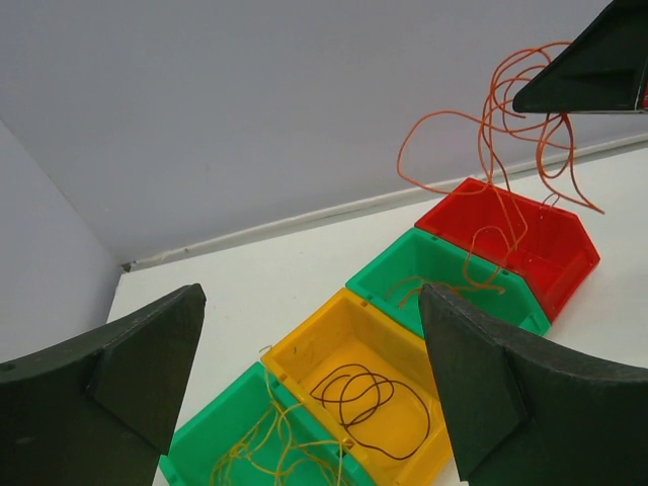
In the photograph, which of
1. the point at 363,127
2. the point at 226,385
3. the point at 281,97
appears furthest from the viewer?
the point at 363,127

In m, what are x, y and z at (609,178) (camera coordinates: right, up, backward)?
(0.426, 0.106, -0.592)

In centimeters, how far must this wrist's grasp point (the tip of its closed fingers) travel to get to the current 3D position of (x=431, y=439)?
25.6

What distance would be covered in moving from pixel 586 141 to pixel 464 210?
311 millimetres

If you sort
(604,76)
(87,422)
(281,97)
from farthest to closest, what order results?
1. (281,97)
2. (604,76)
3. (87,422)

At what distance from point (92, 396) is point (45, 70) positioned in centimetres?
53.0

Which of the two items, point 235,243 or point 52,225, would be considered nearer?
point 52,225

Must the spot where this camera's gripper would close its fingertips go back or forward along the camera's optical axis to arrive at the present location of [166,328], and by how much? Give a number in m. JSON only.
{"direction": "back", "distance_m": 0.033}

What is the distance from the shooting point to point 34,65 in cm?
45.4

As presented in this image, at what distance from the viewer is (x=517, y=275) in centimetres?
40.3

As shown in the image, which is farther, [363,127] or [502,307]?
[363,127]

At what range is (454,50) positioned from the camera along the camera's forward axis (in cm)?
52.4

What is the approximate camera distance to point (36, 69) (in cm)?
45.8

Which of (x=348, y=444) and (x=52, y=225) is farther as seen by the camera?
(x=52, y=225)

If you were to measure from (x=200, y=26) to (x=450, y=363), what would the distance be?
48.4 centimetres

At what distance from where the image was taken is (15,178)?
489 millimetres

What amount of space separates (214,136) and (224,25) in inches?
5.63

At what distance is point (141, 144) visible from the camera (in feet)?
1.771

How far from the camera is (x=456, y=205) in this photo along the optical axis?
0.515 metres

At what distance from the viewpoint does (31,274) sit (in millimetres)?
480

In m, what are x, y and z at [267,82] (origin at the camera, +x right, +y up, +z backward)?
(-0.077, 0.216, -0.513)

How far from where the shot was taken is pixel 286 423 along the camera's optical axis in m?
0.375

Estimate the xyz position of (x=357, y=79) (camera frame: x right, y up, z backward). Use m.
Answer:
(0.042, 0.227, -0.530)

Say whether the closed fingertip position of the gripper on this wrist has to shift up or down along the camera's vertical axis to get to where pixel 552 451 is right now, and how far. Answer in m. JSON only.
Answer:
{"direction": "down", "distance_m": 0.018}

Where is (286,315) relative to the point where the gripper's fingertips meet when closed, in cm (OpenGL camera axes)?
(-4.7, -7.1, -36.7)

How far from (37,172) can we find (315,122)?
38.3 cm

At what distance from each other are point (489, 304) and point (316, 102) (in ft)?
1.127
